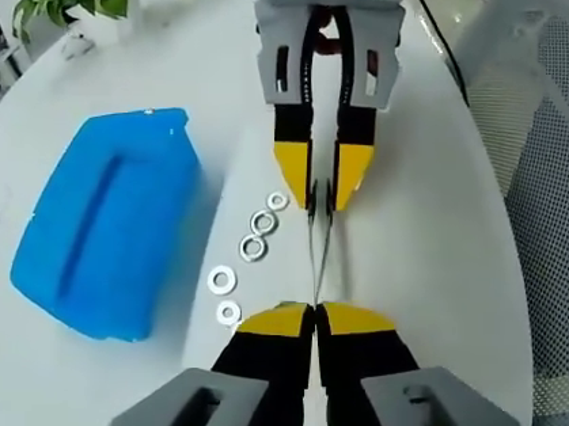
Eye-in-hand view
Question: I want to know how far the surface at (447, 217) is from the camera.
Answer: 7.1in.

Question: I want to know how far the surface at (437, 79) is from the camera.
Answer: 10.2in.

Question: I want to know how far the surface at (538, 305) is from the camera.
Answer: 6.1in.

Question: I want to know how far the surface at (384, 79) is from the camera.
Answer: 5.5in.

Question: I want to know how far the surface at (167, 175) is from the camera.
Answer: 7.3in.

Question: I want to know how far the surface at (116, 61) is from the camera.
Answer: 15.8in.

